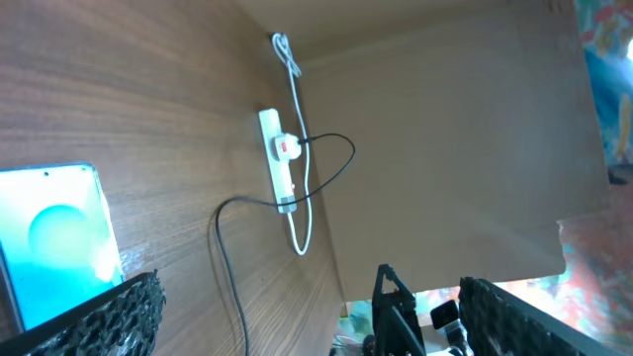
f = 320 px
What distance separates the phone from the camera?
Answer: ~0.205 m
Which way should the end effector shift to line up with the phone, left or right?
Answer: left
